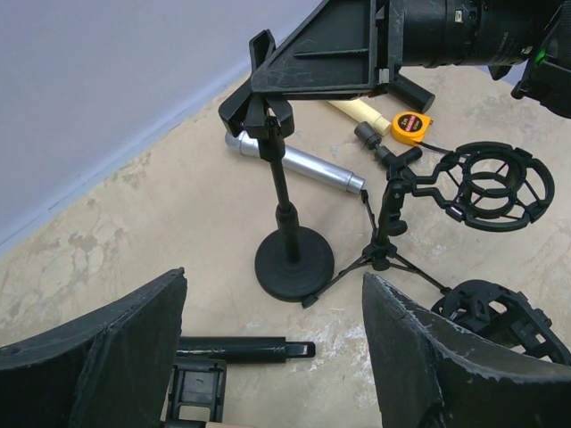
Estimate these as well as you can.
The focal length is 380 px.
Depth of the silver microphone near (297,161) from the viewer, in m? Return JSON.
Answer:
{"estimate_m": 0.591}
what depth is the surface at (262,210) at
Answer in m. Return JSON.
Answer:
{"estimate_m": 0.584}
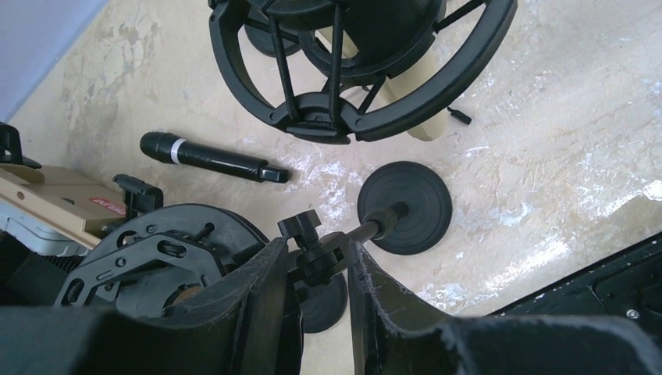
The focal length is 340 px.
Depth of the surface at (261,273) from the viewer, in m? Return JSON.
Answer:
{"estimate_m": 0.099}
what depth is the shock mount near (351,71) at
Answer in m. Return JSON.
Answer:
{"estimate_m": 0.107}
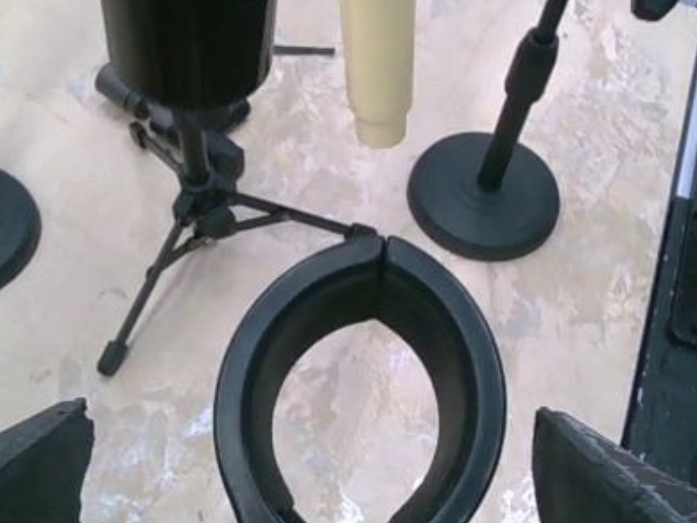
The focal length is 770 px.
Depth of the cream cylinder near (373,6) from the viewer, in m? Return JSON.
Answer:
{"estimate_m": 0.317}
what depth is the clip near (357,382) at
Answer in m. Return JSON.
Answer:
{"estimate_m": 0.480}
